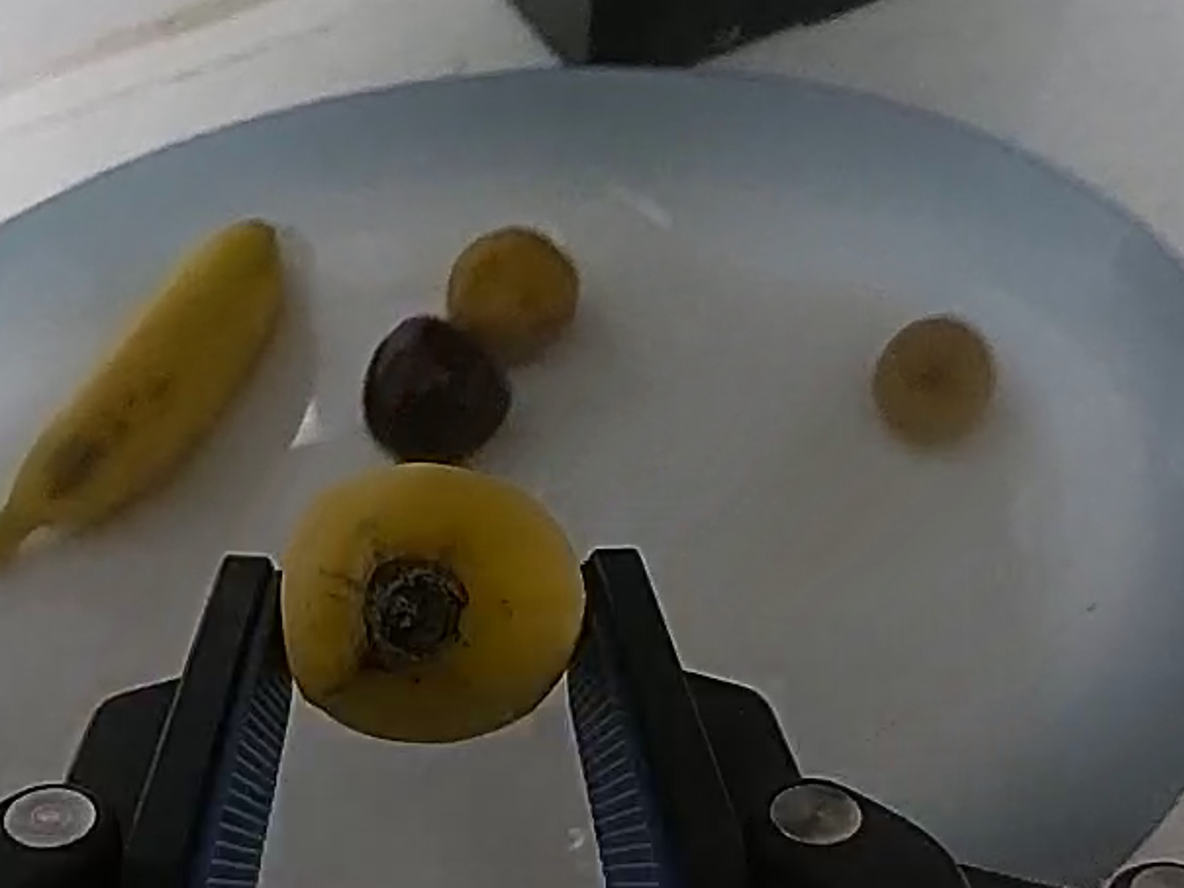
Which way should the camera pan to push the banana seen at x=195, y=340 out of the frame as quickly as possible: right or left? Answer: Right
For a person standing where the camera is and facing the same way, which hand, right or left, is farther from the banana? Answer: Right
